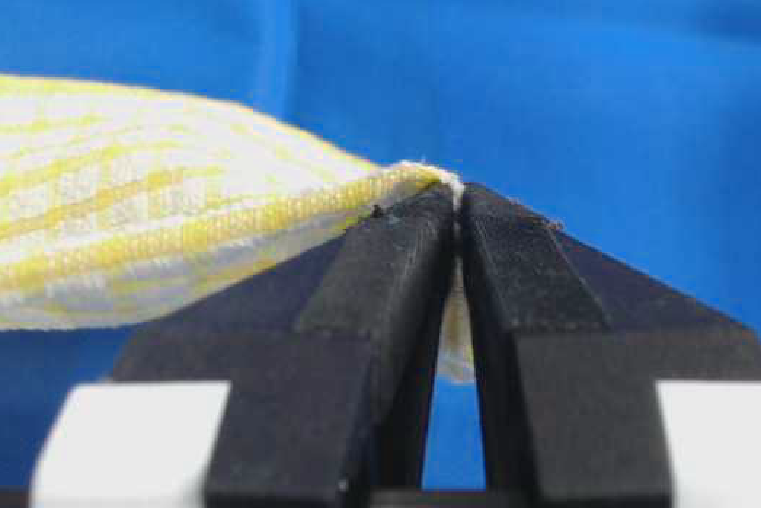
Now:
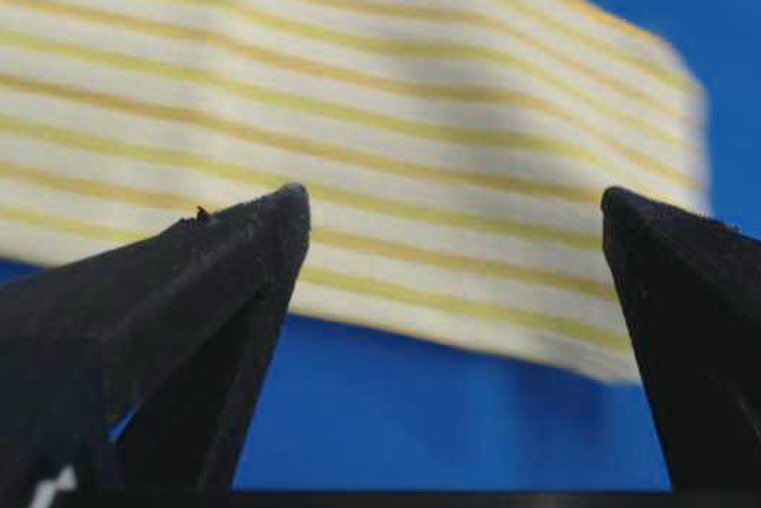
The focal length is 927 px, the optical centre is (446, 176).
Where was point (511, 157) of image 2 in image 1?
hidden
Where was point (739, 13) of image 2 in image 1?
[507, 113]
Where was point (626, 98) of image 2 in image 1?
hidden
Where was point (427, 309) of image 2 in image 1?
out of view
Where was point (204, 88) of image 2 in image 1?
out of view
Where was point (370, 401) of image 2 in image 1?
out of view
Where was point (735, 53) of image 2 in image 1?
[507, 160]
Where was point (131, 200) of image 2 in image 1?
out of view
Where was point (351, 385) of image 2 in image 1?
out of view
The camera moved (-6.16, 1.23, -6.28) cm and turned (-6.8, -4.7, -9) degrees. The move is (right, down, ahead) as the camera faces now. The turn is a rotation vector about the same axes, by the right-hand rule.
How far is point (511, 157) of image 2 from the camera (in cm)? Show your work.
In image 1: hidden, so can't triangulate
Estimated depth ≈ 29.7 cm
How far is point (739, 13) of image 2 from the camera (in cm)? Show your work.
In image 1: (507, 113)
Lens distortion: small
With the camera's turn undone = (507, 113) rotated by (6.8, 4.7, 9) degrees = (603, 17)
Parallax in x = 603 - 739 = -136 px
Pixels from centre = 603 - 446 = 157 px
Depth = (focal length × move right - pixels from centre × move ahead) / parallax = (927 × (-6.16) - 157 × (-6.28)) / (-136) = (-5710.32 - (-985.96)) / (-136) = -4724.36 / (-136) = 34.7 cm
